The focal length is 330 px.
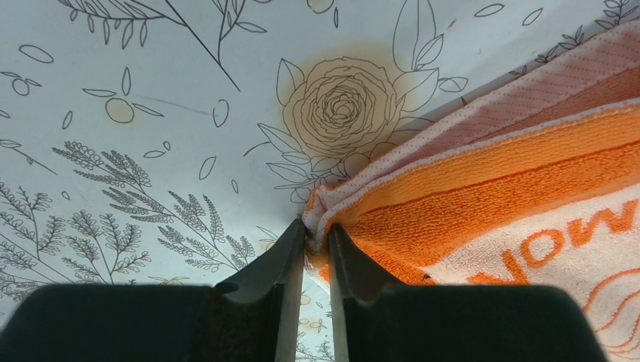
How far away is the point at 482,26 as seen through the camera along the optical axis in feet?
0.34

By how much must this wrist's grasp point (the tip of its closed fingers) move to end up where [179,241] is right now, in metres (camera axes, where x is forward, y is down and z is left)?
(0.002, 0.007, 0.064)

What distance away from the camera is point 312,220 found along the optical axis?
0.459 ft

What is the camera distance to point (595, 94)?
114mm

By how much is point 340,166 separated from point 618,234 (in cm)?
13.9

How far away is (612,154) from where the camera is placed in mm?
119

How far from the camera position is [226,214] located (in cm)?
14.3

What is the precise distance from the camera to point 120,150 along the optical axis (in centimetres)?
11.9

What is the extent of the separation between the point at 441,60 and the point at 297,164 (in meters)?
0.06

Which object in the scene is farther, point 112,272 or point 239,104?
point 112,272

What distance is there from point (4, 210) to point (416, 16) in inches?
6.84

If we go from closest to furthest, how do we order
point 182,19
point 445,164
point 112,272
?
point 182,19
point 445,164
point 112,272

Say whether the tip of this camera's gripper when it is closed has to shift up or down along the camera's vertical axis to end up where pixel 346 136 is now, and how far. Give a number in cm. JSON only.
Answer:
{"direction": "up", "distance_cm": 3.8}

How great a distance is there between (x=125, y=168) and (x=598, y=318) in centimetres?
27.2

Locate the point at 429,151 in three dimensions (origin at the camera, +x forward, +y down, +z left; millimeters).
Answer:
(126, -12, -42)

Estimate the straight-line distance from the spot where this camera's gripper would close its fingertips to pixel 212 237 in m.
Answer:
0.05

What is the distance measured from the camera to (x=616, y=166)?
0.12m

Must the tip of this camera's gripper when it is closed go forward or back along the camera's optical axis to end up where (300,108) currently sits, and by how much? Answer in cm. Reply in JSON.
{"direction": "back", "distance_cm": 3.4}

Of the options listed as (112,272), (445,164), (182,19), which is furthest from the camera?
(112,272)

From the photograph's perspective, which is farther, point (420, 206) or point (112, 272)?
point (112, 272)

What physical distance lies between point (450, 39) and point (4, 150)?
15.9cm

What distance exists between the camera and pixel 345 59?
10.6 centimetres

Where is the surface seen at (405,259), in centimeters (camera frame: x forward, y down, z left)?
(14.8, 3.4, -3.8)

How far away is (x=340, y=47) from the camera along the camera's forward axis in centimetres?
10.4

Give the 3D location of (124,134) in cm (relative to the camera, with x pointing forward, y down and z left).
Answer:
(11.6, -1.8, 7.0)

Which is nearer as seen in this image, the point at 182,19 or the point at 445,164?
the point at 182,19
